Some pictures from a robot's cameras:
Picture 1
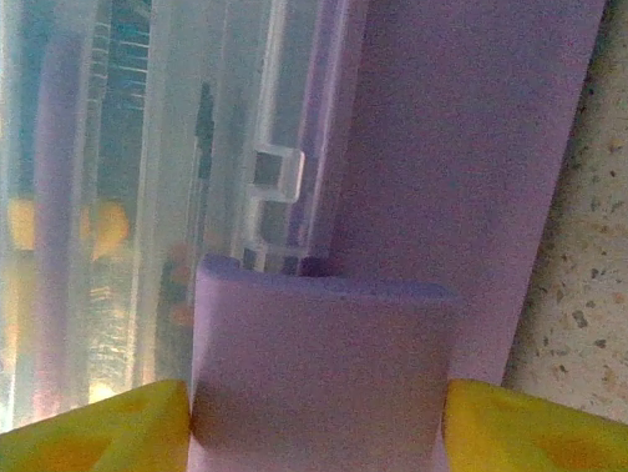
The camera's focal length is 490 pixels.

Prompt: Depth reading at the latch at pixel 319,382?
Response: 3.3 inches

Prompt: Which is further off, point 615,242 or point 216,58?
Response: point 615,242

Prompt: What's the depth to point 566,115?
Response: 4.7 inches

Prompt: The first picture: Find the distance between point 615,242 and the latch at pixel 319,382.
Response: 3.3 inches

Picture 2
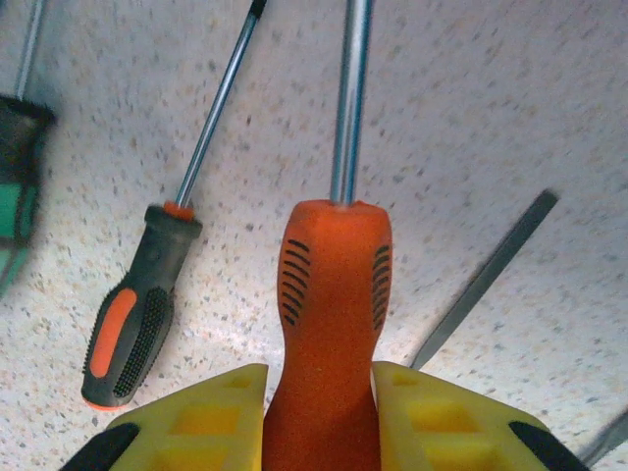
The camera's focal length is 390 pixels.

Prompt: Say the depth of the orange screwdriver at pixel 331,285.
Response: 2.7 inches

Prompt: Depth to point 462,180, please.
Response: 6.5 inches

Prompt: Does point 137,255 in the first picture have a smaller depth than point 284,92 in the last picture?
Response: yes

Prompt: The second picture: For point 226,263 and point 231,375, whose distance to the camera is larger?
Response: point 226,263

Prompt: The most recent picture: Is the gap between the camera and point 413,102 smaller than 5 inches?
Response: no

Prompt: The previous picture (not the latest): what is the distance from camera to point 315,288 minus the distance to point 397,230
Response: -1.0 inches

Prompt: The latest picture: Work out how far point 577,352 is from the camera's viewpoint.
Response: 6.7 inches

